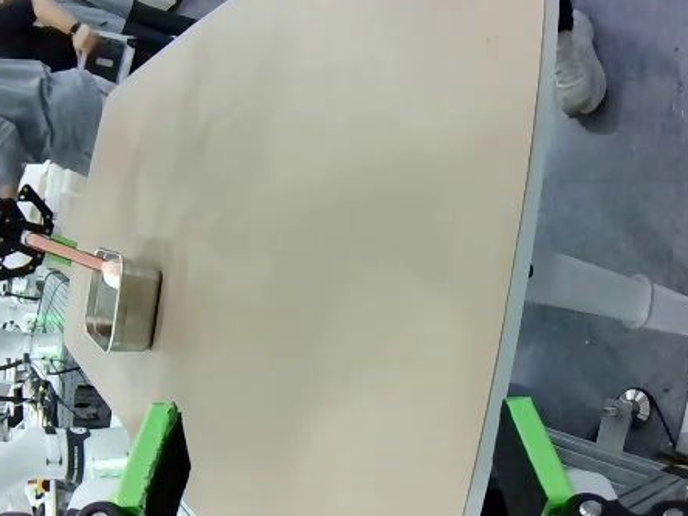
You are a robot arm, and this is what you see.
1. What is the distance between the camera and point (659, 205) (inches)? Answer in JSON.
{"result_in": 41}
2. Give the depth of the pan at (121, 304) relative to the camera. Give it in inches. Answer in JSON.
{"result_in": 25}
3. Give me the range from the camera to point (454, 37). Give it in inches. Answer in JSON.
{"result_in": 13}
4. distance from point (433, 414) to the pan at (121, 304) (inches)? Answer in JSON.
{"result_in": 18}
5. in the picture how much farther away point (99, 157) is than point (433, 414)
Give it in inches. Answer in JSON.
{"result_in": 33}
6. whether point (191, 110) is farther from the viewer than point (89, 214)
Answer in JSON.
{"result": false}
